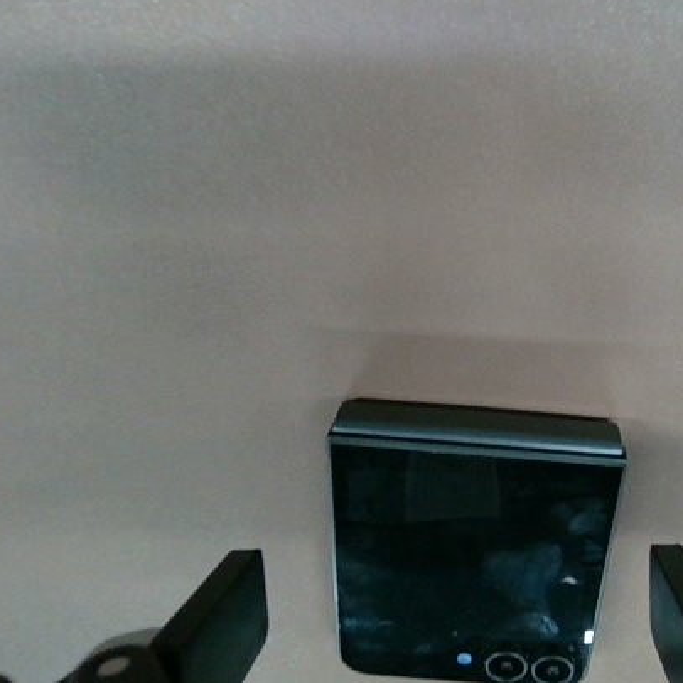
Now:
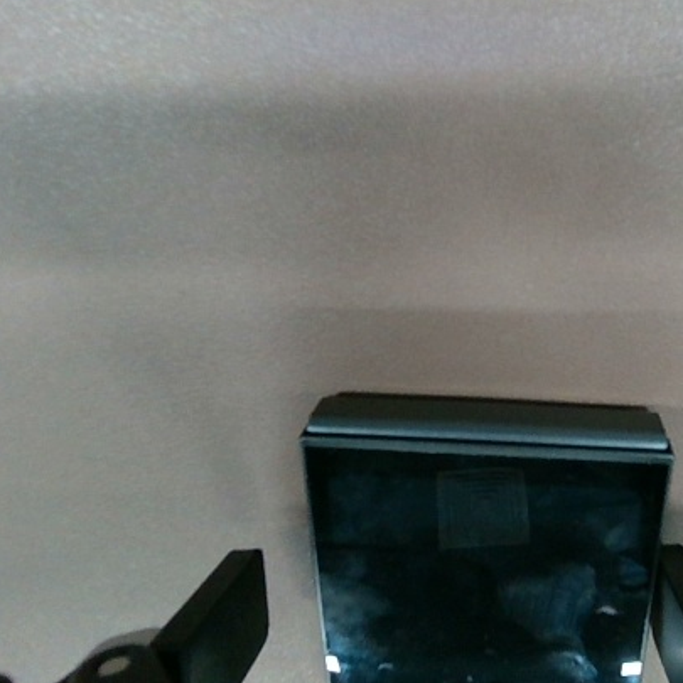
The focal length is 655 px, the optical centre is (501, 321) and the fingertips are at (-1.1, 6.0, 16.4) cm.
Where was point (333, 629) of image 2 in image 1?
[343, 591]
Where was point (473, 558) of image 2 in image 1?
[462, 535]
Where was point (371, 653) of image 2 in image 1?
[375, 611]
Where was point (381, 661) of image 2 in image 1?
[383, 619]
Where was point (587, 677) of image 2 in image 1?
[551, 633]
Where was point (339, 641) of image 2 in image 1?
[348, 601]
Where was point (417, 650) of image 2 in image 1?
[413, 609]
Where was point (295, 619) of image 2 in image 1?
[315, 578]
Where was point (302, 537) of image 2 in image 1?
[323, 510]
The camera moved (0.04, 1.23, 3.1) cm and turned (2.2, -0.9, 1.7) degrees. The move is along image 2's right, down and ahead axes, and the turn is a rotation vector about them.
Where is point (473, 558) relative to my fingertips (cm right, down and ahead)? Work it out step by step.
Same point in image 1: (462, 535)
Lens distortion: small
Corrected for the turn = (462, 535) rotated by (-2.2, 0.9, -1.7) degrees = (479, 564)
Parallax in x = 479 - 473 = 6 px, too small to triangulate
Depth by eye: about 13.6 cm
Right of the camera = (x - centre x) * depth / focal length = (473 - 501) * 13.6 / 655 = -0.6 cm
Down from the camera = (y - centre y) * depth / focal length = (558 - 321) * 13.6 / 655 = 4.9 cm
Offset = (right, down, depth) - fingertips = (-0.6, 4.9, 13.6) - (-1.1, 6.0, 16.4) = (0.5, -1.1, -2.8) cm
Between the fingers? maybe
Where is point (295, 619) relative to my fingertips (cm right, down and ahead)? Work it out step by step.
Same point in image 1: (315, 578)
Lens distortion: small
Corrected for the turn = (315, 578) rotated by (-2.2, 0.9, -1.7) degrees = (331, 612)
Parallax in x = 331 - 295 = 36 px
Pixels from centre = 331 - 501 = -170 px
Depth = (focal length * move right - pixels from centre * move ahead) / parallax = (655 * 0.04 - (-170) * 3.1) / 36 = (26.2 - (-527)) / 36 = 553.2 / 36 = 15.4 cm
Right of the camera = (x - centre x) * depth / focal length = (295 - 501) * 15.4 / 655 = -4.8 cm
Down from the camera = (y - centre y) * depth / focal length = (619 - 321) * 15.4 / 655 = 7.0 cm
Offset = (right, down, depth) - fingertips = (-4.8, 7.0, 15.4) - (-1.1, 6.0, 16.4) = (-3.7, 1.0, -1.0) cm
Between the fingers? maybe
